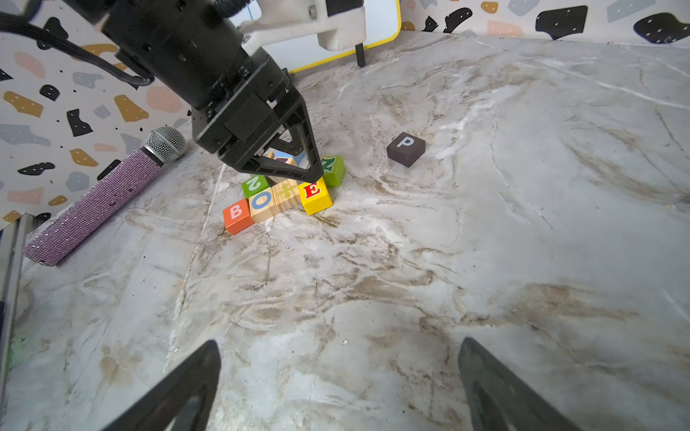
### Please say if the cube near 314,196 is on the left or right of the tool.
I'm going with left.

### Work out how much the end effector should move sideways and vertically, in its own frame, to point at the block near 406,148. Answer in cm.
It's 6.8 cm to the right and 3.1 cm up.

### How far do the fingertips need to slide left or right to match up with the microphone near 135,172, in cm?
From here, 30.8 cm to the left.

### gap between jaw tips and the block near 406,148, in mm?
About 210 mm.

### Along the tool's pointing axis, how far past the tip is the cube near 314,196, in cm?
Looks like 16.5 cm.

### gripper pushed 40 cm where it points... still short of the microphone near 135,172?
no

